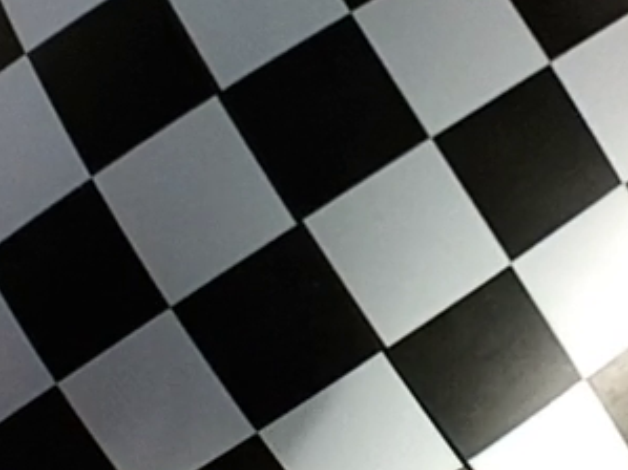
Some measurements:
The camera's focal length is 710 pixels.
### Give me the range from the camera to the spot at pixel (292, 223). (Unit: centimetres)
14.5 cm

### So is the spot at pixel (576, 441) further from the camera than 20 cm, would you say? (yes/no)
no

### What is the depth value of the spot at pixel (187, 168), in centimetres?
14.5 cm

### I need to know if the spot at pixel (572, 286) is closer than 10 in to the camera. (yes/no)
yes

